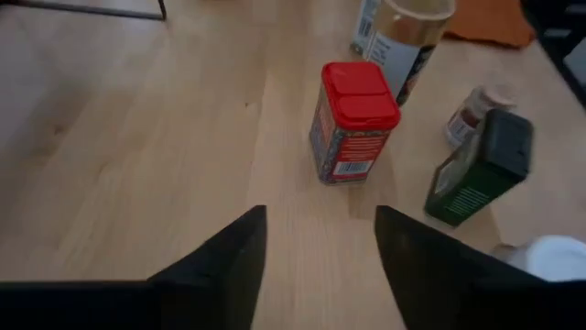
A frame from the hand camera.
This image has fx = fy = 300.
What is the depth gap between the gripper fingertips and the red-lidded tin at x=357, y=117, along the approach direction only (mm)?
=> 103 mm
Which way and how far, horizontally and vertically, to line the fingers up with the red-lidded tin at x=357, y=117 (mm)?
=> right 32 mm, up 19 mm
